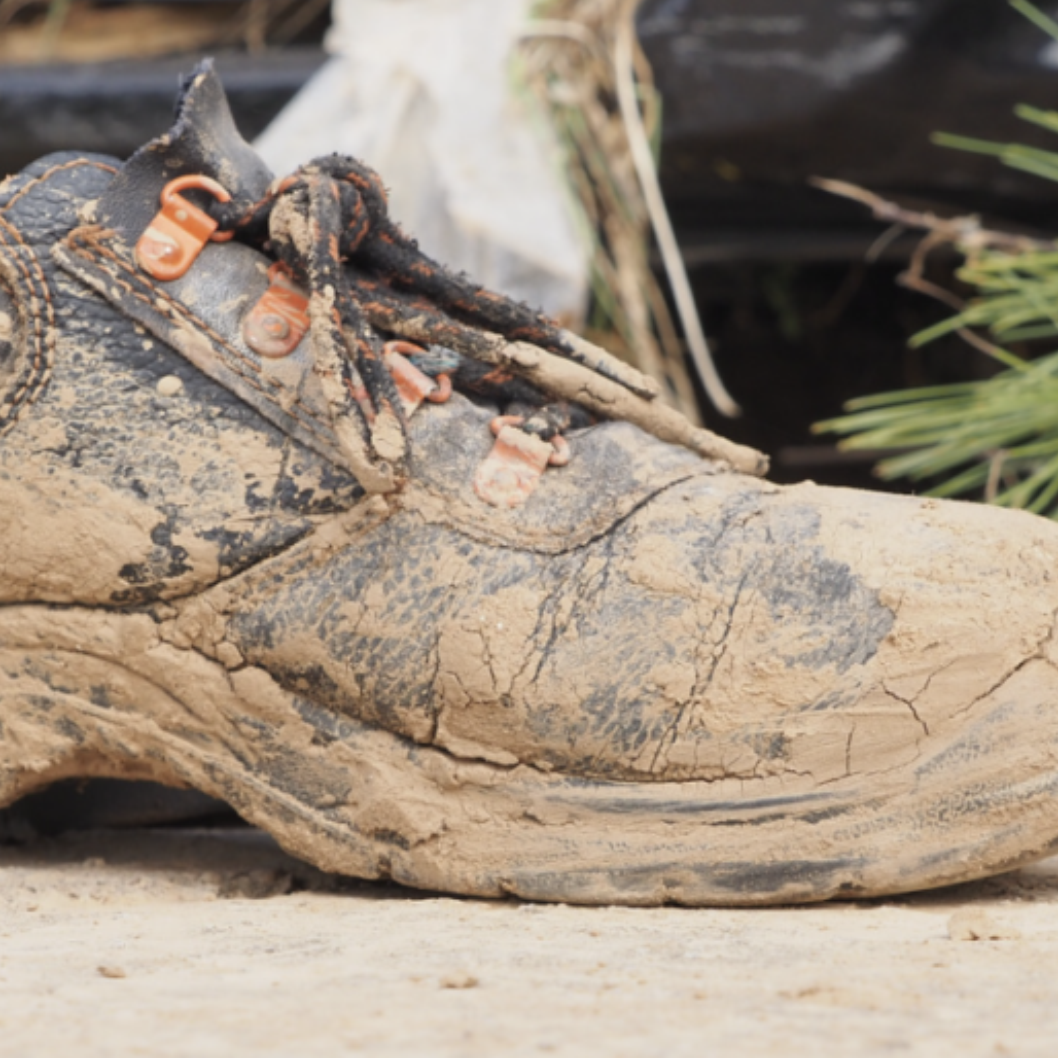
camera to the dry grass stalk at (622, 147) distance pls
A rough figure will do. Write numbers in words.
Sixty-five centimetres.
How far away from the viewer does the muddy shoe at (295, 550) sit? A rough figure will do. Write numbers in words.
Forty-three centimetres.
